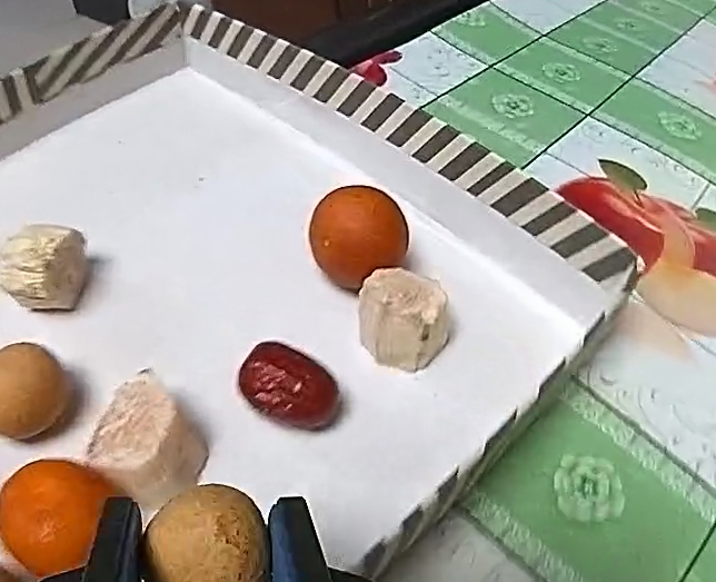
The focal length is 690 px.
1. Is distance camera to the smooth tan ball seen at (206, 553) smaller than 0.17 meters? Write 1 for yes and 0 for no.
1
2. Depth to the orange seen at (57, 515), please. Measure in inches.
Approx. 5 inches
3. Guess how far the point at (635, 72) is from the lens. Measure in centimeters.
Approx. 35 centimeters
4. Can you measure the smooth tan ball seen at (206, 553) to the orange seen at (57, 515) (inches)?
Approx. 2 inches
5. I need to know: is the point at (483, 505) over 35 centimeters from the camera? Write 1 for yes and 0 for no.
0
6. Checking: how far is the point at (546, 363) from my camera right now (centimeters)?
Approx. 21 centimeters
